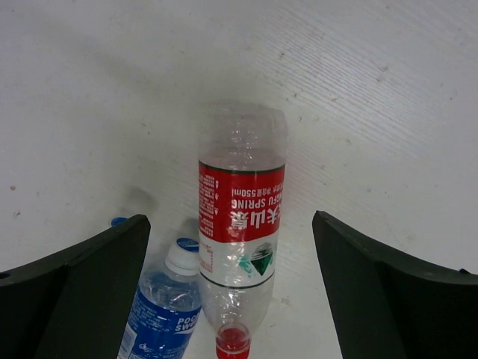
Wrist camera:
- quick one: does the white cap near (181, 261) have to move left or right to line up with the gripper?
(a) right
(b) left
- a
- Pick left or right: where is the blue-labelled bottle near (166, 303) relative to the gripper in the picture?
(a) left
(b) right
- a
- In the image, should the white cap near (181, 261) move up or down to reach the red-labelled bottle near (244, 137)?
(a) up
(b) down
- a
